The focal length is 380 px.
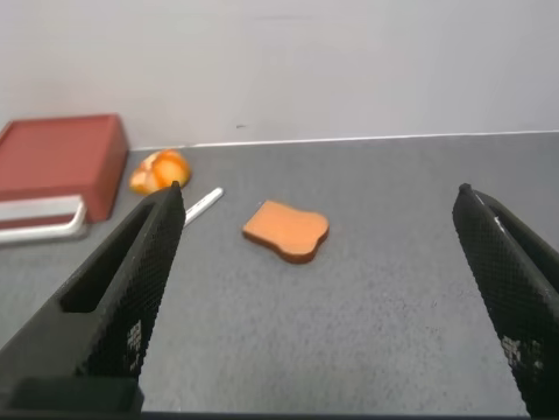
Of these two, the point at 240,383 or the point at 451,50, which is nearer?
the point at 240,383

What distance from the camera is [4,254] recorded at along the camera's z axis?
1.853ft

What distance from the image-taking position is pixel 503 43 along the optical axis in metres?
0.68

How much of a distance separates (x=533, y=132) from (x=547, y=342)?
913 millimetres

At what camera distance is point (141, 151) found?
761 millimetres

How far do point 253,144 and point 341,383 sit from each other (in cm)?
50.2

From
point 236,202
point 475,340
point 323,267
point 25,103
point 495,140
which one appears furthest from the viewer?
point 495,140

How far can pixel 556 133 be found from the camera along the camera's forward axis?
802 millimetres

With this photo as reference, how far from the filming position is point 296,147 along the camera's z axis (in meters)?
0.77

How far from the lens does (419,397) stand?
40.5 cm

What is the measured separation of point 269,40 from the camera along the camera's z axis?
0.65 metres

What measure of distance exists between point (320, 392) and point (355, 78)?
21.33 inches

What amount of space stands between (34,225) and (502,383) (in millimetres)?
682

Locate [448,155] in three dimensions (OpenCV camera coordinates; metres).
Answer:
(0.339, -0.108, 0.745)

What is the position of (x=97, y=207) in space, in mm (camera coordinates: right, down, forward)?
(-281, -4, 590)

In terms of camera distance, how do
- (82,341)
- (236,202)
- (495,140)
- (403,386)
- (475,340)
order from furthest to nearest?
(495,140), (236,202), (475,340), (403,386), (82,341)

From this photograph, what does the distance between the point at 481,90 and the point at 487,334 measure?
503 mm

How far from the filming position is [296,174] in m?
0.70

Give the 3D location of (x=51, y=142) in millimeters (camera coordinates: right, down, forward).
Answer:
(-389, -115, 655)

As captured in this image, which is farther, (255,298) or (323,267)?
(323,267)

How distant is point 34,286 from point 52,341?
55.1 centimetres

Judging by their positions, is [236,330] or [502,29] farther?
[502,29]

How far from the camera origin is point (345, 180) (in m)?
0.69
